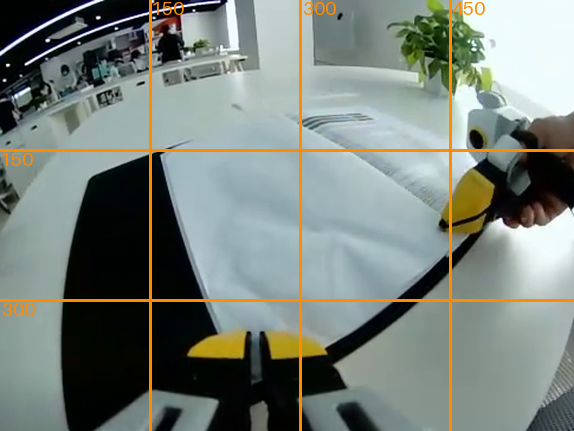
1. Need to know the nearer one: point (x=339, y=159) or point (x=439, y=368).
point (x=439, y=368)
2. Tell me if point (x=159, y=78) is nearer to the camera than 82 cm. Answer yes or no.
no
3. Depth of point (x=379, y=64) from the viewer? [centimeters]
244.3 cm
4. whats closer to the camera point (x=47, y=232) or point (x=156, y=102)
point (x=47, y=232)
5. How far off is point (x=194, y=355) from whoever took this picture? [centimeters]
7.8 cm
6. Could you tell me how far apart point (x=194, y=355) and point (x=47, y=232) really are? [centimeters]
25.2 cm
